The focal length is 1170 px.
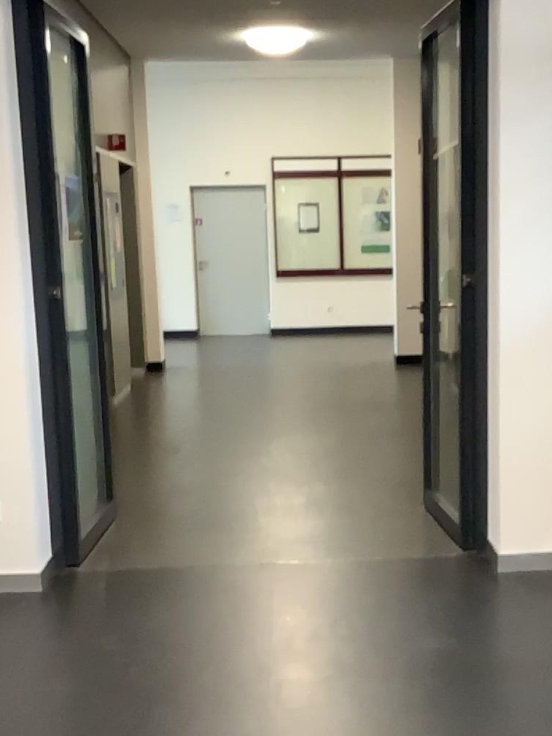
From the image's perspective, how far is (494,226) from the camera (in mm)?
4670

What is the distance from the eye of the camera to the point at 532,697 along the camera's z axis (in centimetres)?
352

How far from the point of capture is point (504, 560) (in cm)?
485

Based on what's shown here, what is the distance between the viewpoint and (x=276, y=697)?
3616mm

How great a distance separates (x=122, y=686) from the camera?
3762 millimetres

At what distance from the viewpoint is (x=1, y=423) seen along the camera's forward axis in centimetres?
471

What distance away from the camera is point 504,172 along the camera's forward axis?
4.65 meters

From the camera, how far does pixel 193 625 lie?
4281 mm

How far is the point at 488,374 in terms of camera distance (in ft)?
15.2
